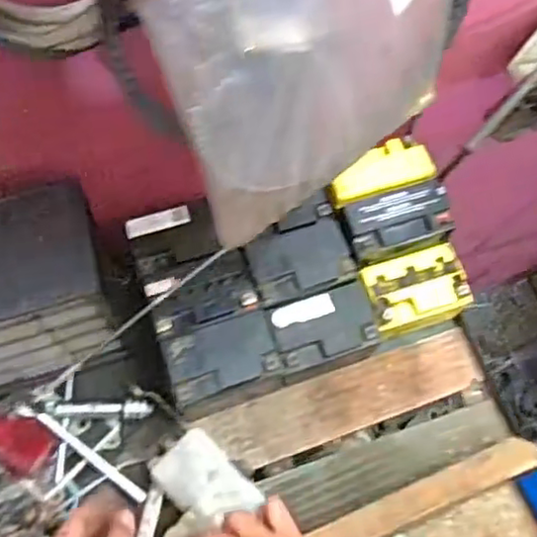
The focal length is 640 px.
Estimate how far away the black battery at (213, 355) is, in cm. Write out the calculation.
Edge pixels: (168, 376), (276, 344)
Real size ≈ 11.9 cm
Size in the image = sqrt((276 - 168)^2 + (376 - 344)^2) = 113 px
Distance from the camera = focal length * real size / size in the image = 640 * 11.9 / 113 = 67.4 cm
